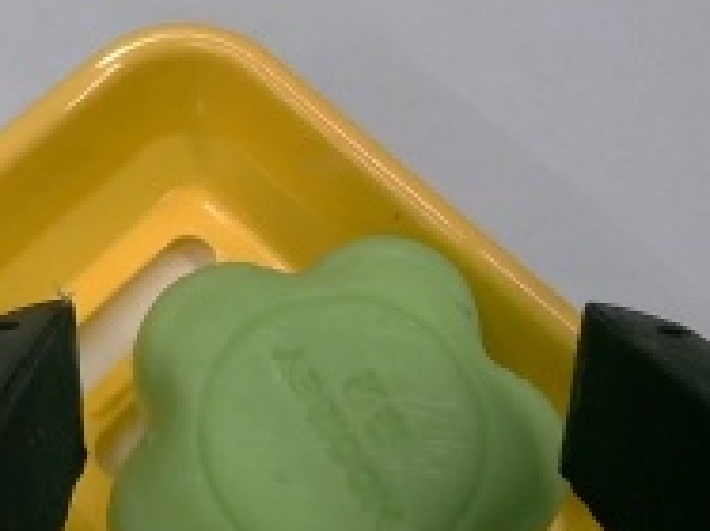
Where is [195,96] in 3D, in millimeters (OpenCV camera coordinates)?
(-29, -30, 147)

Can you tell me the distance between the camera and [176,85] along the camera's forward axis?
14.4 centimetres

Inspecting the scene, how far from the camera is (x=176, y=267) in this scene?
6.03 inches

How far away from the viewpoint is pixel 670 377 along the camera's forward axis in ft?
0.275

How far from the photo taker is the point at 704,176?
0.189 meters

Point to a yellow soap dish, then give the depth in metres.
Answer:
(20, 274), 0.141 metres

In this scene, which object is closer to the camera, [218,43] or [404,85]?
[218,43]

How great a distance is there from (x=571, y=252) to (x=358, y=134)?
0.061 m

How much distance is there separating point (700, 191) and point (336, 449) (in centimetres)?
11.7

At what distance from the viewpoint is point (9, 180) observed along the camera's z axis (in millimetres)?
130

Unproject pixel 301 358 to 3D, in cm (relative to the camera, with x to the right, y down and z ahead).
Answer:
(-0.7, 1.3, 11.1)

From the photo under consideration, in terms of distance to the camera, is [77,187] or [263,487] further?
[77,187]

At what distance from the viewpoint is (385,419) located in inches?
4.30

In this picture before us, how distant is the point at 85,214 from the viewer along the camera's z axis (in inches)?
5.76

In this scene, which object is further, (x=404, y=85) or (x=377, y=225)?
(x=404, y=85)

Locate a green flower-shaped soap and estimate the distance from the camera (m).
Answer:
(332, 453), 0.106 m

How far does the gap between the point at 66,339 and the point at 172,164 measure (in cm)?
6.8

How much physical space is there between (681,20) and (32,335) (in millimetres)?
175

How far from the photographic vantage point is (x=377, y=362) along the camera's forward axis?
112 mm
